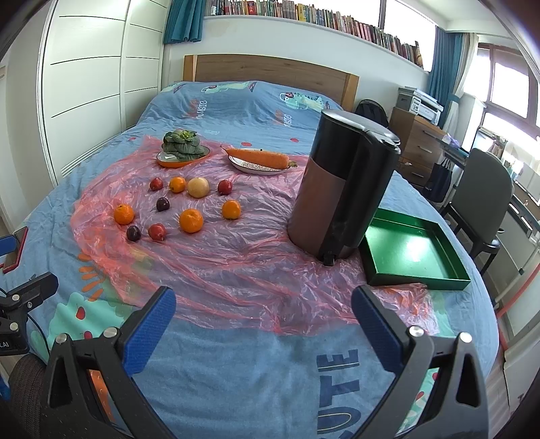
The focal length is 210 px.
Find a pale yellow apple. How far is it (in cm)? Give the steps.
Pixel: (197, 187)
Opposite edges: (186, 187), (210, 187)
Size in pixels = 210 - 186 = 24 px
Real size ≈ 5.4 cm
Distance = focal length · real size / size in pixels = 210 · 5.4 / 24 = 47.2 cm
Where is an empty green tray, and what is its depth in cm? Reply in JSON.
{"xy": [410, 252], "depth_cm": 38.7}
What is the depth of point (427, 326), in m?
0.240
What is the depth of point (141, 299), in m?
0.241
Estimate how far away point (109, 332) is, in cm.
6.0
